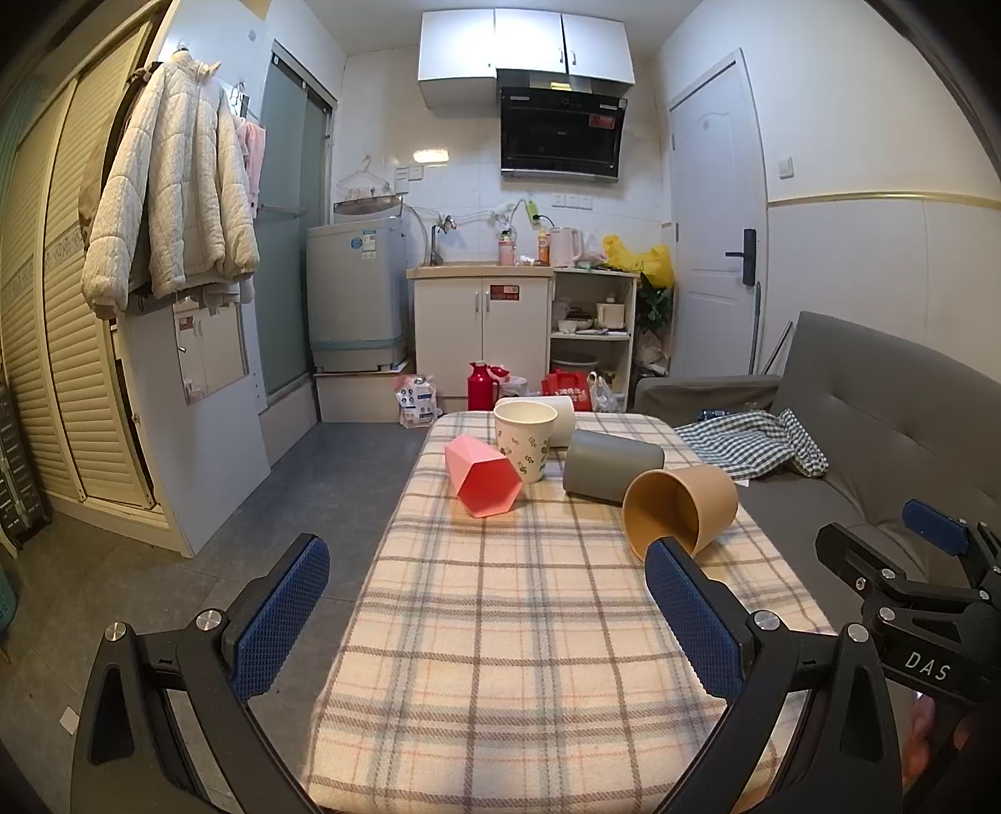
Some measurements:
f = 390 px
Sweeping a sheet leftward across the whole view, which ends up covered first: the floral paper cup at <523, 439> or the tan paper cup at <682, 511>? The tan paper cup.
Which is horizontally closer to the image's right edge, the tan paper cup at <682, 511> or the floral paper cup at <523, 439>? The tan paper cup.
